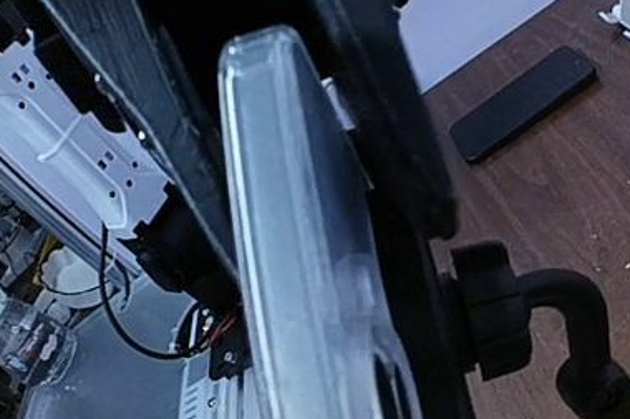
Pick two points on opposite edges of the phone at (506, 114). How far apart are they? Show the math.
True size ~ 14.6 cm
Endpoints: (459, 148), (586, 58)
Apparent size = sqrt((586 - 459)**2 + (148 - 58)**2) = 156 px
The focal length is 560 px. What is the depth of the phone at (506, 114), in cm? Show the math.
Depth = focal length * true size / apparent size = 560 * 14.6 / 156 = 52.4 cm
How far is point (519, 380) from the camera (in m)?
0.321
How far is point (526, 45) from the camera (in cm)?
58.9
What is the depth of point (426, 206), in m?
0.085
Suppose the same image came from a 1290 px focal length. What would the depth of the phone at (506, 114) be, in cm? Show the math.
Depth = focal length * true size / apparent size = 1290 * 14.6 / 156 = 120.7 cm
